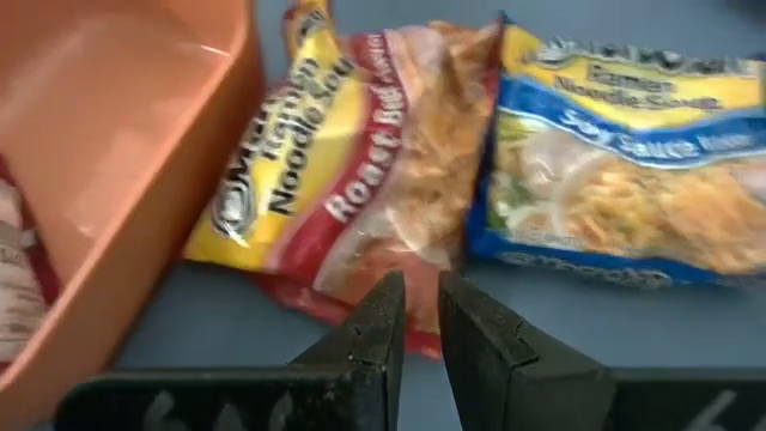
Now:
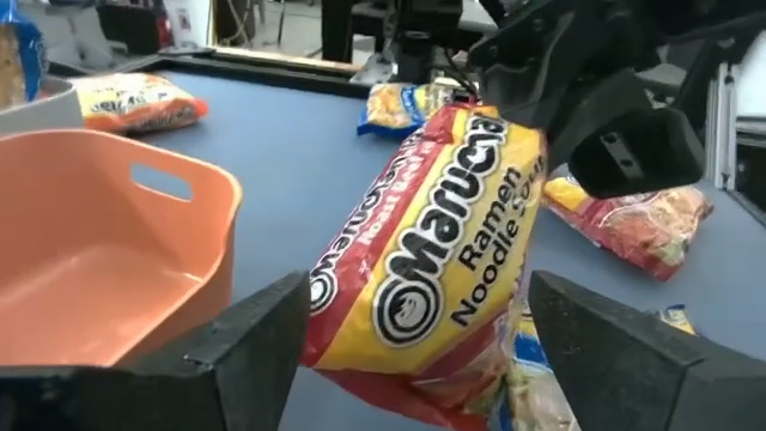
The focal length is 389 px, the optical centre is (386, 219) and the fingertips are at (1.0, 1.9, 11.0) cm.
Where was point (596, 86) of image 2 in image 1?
out of view
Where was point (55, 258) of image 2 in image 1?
[57, 36]
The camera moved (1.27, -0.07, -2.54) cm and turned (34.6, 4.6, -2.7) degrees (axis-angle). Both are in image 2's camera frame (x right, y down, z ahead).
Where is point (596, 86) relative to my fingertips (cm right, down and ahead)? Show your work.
In image 1: out of view, so can't triangulate
Depth by eye ≈ 17.2 cm
Right of the camera = (x − centre x) × depth / focal length = (596 − 386) × 17.2 / 389 = 9.3 cm
Down from the camera = (y − centre y) × depth / focal length = (86 − 219) × 17.2 / 389 = -5.9 cm
From the fingertips = (right, down, depth) − fingertips = (9.3, -5.9, 17.2) − (1.0, 1.9, 11.0) = (8.3, -7.8, 6.2) cm
If I closed now, would that point be between the fingertips? no
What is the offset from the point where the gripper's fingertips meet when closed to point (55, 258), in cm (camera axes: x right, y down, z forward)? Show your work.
In image 1: (57, 36)
Lens distortion: small, but the shift is too small to rely on once the turn is undone
Depth by eye ≈ 23.1 cm
Right of the camera ≈ -19.9 cm
Down from the camera ≈ 2.3 cm
From the fingertips = (right, down, depth) − fingertips = (-19.9, 2.3, 23.1) − (1.0, 1.9, 11.0) = (-20.9, 0.4, 12.1) cm
If I closed now, would that point be between the fingertips? no
